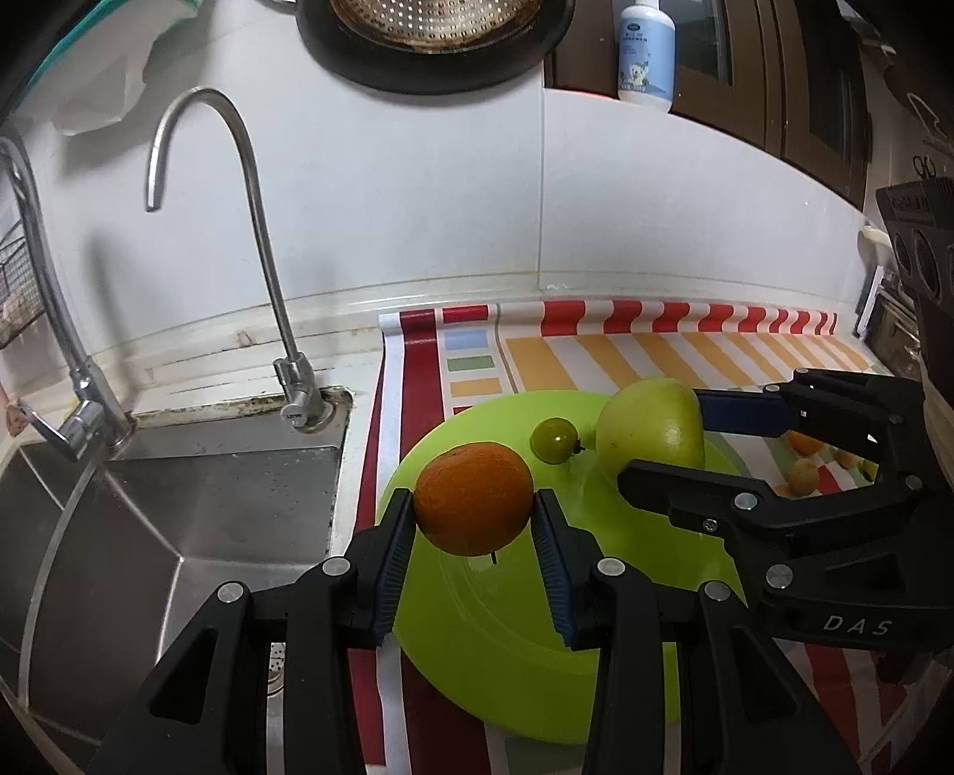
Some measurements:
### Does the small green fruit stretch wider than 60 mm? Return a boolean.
False

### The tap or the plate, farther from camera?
The tap

